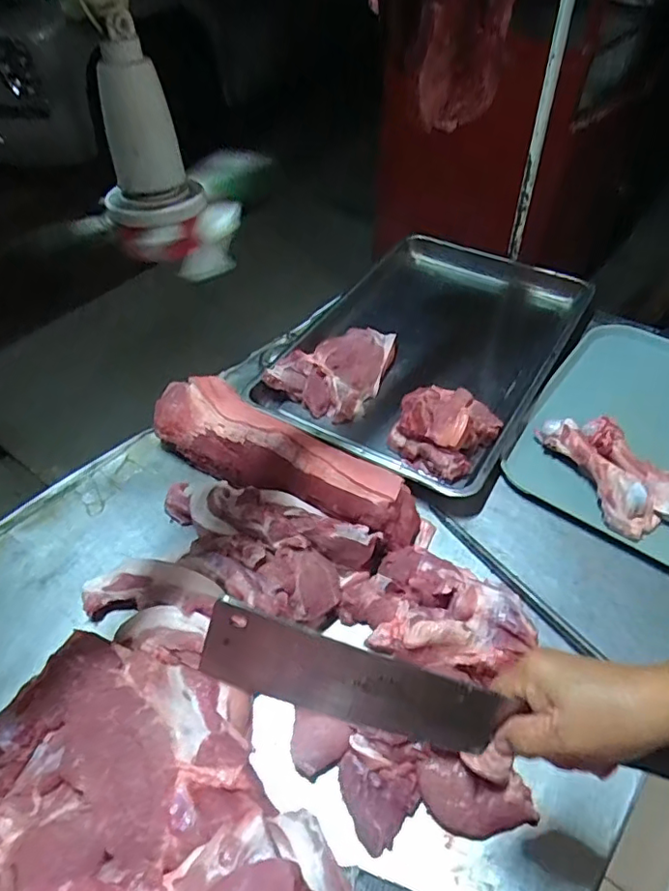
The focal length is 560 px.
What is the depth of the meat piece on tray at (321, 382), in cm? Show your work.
Edges: (262, 376), (384, 376)
Real span ≈ 20.2 cm
Span in pixels = 384 − 262 = 122 px
Distance = focal length × real span / span in pixels = 560 × 20.2 / 122 = 92.7 cm
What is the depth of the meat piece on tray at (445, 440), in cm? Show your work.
Edges: (403, 397), (475, 455)
Real span ≈ 13.5 cm
Span in pixels = √((475 − 403)² + (455 − 397)²) = 92 px
Distance = focal length × real span / span in pixels = 560 × 13.5 / 92 = 82.2 cm
